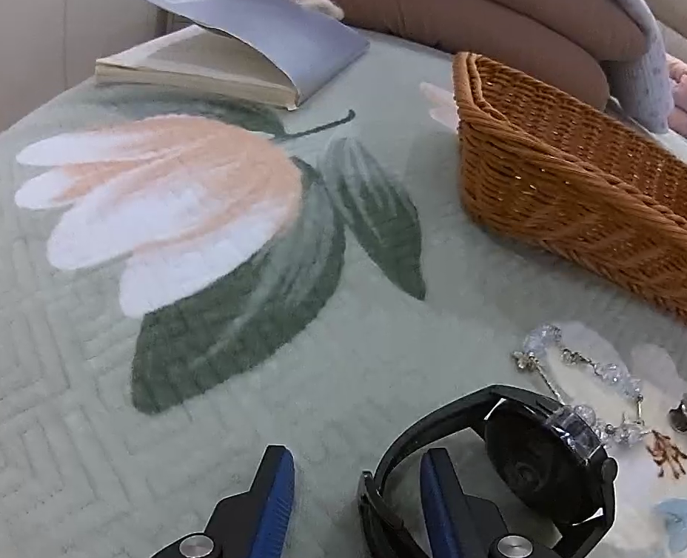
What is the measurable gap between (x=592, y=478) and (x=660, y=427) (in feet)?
0.348

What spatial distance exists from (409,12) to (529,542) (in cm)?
68.9

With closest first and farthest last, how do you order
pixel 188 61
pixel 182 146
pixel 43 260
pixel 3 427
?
pixel 3 427, pixel 43 260, pixel 182 146, pixel 188 61

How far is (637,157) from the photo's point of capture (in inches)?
12.67

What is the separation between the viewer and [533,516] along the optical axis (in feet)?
0.404

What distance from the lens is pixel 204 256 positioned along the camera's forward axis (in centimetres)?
18.0

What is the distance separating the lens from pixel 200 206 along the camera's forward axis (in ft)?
0.670

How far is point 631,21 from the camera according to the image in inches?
22.32

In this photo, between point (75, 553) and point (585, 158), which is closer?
point (75, 553)

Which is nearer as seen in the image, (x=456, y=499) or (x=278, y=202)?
(x=456, y=499)

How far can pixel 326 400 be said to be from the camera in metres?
0.144

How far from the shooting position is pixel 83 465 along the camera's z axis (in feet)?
0.351

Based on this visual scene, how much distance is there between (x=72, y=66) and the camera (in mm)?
1068

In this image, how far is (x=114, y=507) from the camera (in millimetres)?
101

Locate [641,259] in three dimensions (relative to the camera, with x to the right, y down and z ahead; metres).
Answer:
(0.165, -0.016, 0.217)

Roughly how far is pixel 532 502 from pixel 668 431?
0.107 meters

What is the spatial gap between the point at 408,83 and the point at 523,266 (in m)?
0.279

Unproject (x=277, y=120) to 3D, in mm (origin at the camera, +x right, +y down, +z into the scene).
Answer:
(-43, -105, 289)

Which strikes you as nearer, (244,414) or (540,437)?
(540,437)

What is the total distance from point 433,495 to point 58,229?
18.3 centimetres

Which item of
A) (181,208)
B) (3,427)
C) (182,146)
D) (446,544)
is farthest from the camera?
(182,146)

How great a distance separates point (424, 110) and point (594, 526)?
1.130 ft

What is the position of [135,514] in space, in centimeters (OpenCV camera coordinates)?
(-5.7, 6.1, 10.1)
